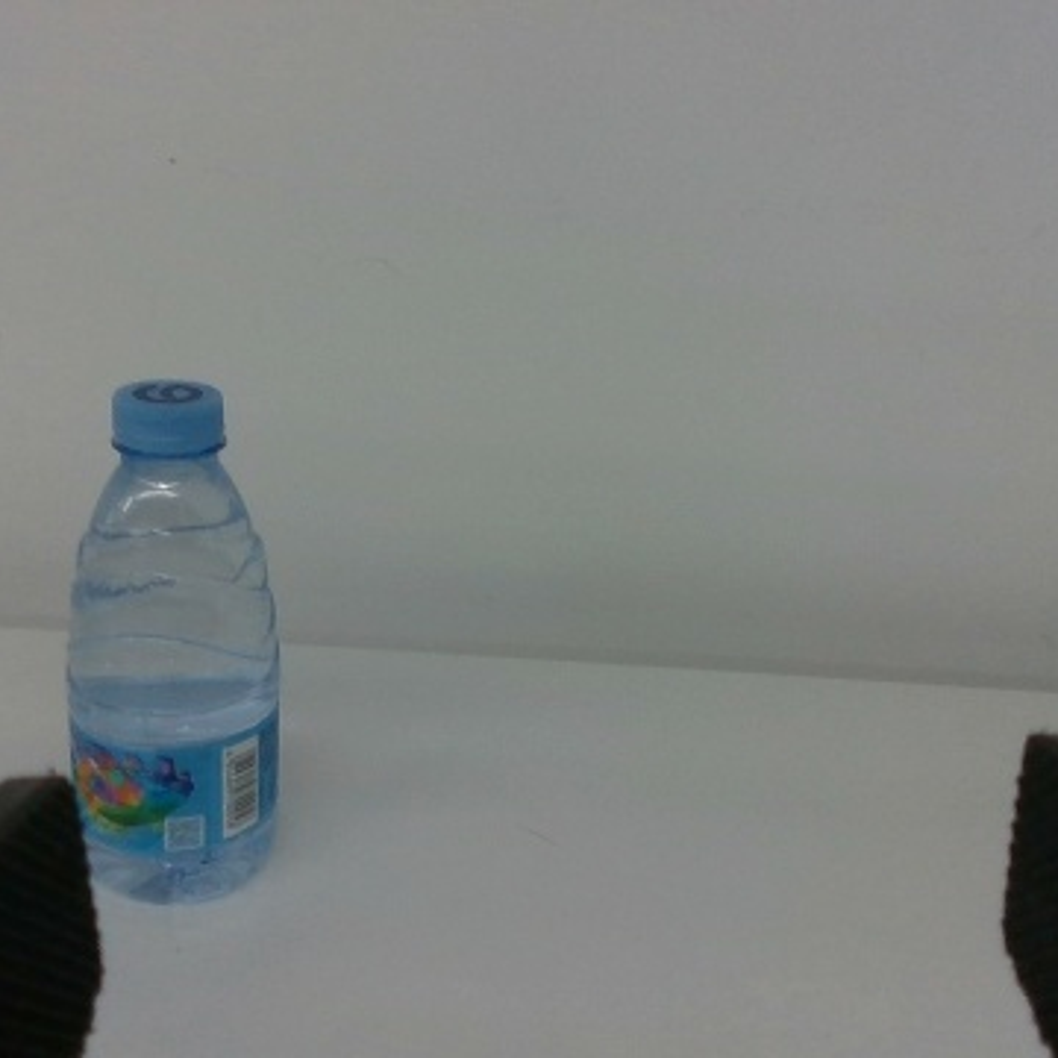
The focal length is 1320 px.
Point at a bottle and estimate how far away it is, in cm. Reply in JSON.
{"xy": [174, 612], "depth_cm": 41.8}
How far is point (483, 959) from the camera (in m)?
0.425
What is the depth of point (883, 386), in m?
0.639
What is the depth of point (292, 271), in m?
0.620
